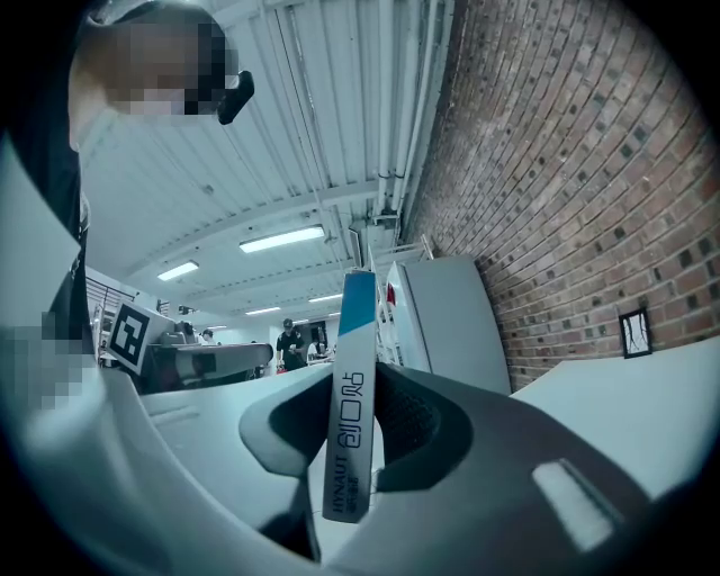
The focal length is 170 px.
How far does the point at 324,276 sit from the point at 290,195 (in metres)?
2.105

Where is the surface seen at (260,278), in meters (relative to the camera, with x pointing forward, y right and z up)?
(3.572, -2.318, 0.060)

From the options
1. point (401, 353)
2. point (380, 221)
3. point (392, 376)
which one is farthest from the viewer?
point (380, 221)

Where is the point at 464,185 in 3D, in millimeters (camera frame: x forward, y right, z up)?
(985, 712, 667)

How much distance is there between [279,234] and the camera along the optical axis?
195.4cm

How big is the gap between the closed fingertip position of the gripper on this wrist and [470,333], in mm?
1017

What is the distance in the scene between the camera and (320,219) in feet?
7.947

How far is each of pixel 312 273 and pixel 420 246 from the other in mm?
2526

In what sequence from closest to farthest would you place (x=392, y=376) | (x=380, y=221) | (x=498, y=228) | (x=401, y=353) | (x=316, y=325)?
1. (x=392, y=376)
2. (x=498, y=228)
3. (x=401, y=353)
4. (x=380, y=221)
5. (x=316, y=325)

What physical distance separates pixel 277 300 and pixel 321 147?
3.957 m

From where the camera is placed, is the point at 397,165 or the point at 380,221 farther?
the point at 380,221

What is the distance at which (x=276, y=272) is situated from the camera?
11.599 ft

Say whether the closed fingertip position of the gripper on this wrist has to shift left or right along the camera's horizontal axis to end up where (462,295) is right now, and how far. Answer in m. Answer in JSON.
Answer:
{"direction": "right", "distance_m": 0.619}

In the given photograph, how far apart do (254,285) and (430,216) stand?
375.4cm

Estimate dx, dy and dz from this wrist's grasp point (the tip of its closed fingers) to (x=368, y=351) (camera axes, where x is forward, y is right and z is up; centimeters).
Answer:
(-1.2, 1.1, 1.2)

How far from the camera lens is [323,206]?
1924mm

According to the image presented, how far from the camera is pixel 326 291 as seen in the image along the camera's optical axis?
441.2 cm

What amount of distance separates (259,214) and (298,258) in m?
1.423

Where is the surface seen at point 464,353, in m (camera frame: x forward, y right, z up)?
(0.825, 0.573, -0.407)

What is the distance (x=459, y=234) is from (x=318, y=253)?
261.9cm

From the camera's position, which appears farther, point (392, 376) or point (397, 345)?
point (397, 345)

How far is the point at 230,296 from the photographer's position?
3.606m

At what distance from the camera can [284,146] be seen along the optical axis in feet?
4.412

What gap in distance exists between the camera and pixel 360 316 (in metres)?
0.105

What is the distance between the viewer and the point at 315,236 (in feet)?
6.953

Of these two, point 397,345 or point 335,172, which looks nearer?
point 397,345

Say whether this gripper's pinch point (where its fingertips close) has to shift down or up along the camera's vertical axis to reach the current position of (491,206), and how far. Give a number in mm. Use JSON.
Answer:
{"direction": "up", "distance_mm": 490}
